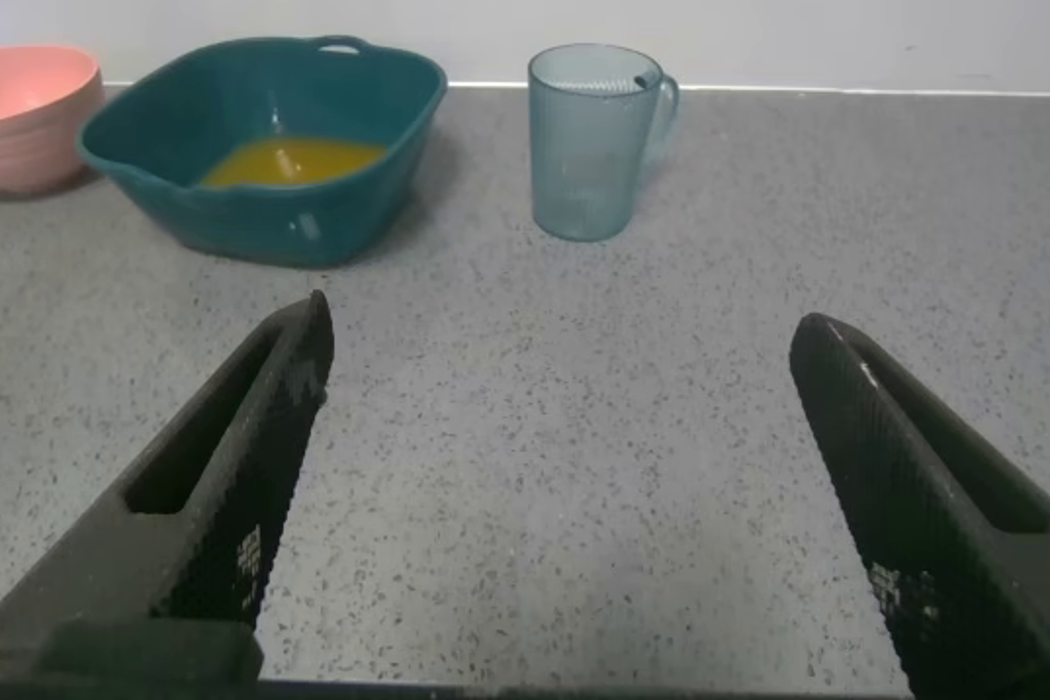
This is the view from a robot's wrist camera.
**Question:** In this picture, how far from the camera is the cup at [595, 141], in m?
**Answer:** I'd estimate 0.39 m.

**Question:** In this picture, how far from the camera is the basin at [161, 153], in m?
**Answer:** I'd estimate 0.45 m.

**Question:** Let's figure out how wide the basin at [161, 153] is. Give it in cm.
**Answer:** About 21 cm across.

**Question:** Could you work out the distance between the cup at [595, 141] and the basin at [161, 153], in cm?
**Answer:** The distance is about 31 cm.

